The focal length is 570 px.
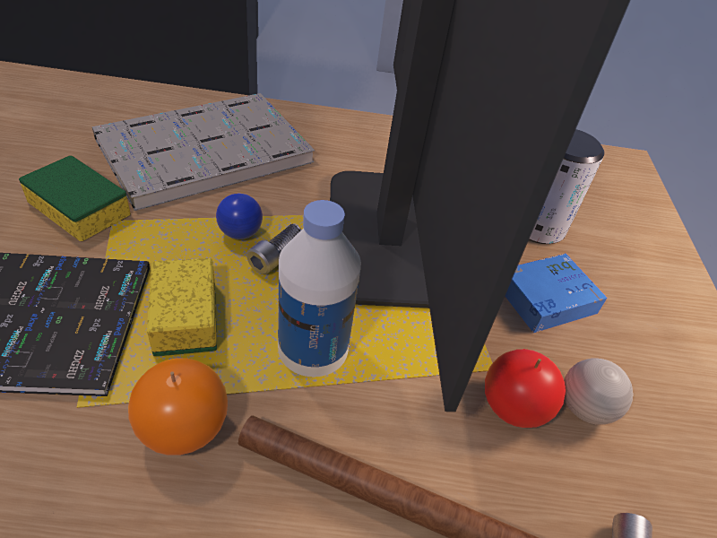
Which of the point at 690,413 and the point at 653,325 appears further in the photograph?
the point at 653,325

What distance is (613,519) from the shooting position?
0.438m

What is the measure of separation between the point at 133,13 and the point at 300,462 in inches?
59.69

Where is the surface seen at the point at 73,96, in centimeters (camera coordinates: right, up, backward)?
(-39.8, 24.1, -79.7)

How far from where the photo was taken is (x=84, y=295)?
0.535m

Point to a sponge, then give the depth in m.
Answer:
(182,308), 0.503 m

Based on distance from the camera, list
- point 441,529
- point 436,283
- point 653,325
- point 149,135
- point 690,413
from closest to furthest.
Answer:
1. point 441,529
2. point 436,283
3. point 690,413
4. point 653,325
5. point 149,135

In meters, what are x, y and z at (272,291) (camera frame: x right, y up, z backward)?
(-0.087, -0.023, -0.577)

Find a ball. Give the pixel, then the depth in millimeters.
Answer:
(598,391), 473 millimeters

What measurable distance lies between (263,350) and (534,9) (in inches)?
14.23

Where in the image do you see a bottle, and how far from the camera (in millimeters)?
(317, 292), 433 millimeters

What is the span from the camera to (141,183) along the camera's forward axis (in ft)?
2.128

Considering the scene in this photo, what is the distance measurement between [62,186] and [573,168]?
54.1 centimetres

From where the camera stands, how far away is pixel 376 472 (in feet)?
1.410

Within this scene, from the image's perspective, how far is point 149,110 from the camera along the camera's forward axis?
0.792 meters

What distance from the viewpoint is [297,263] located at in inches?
16.99

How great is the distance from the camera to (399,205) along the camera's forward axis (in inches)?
23.29

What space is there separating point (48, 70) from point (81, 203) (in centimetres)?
37.4

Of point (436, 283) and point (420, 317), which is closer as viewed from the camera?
point (436, 283)

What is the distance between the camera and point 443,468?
463mm

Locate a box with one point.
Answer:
[553, 293]
